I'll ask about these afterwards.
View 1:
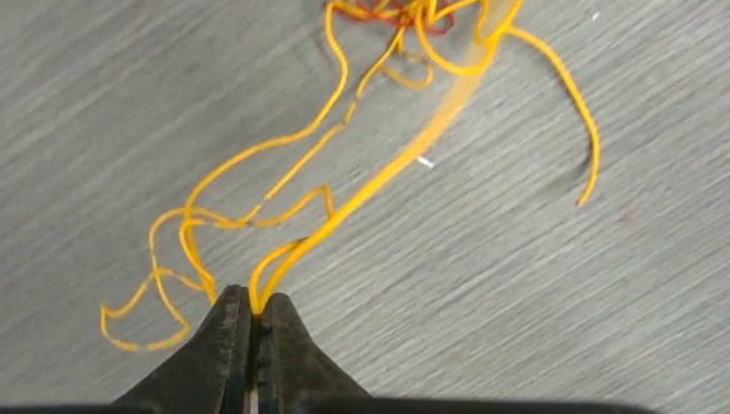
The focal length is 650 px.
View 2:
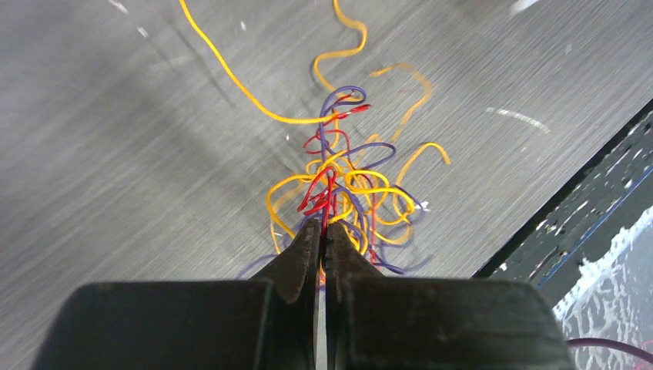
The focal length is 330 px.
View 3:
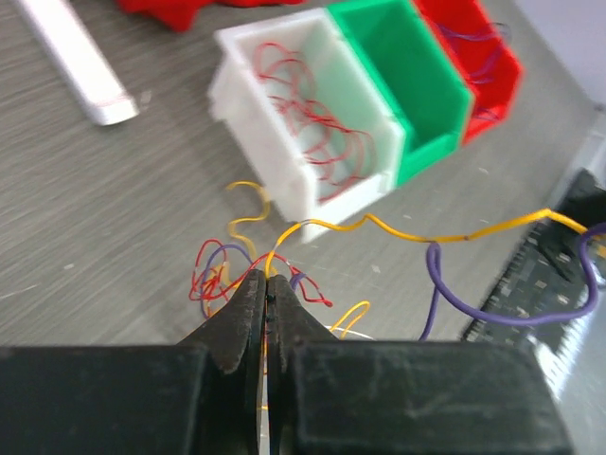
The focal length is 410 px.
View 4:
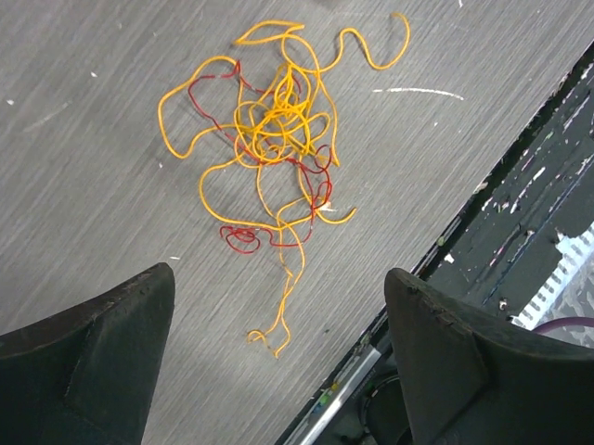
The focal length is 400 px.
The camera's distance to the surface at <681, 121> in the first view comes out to 10 inches.
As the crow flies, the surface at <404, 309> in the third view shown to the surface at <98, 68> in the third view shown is 14 inches.
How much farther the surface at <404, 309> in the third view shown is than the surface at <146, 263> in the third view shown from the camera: 4 inches.
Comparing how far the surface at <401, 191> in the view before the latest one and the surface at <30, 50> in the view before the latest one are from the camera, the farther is the surface at <401, 191> in the view before the latest one.
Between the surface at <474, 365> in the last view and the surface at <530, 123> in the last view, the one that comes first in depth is the surface at <474, 365> in the last view.
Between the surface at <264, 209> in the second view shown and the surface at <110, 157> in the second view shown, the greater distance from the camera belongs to the surface at <264, 209> in the second view shown.
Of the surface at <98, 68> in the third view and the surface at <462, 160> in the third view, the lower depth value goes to the surface at <98, 68> in the third view.
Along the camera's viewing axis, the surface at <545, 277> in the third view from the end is 14 inches out.
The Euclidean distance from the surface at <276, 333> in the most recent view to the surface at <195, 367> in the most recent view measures 3 inches.
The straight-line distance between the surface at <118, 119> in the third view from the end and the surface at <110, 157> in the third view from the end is 1 inch.
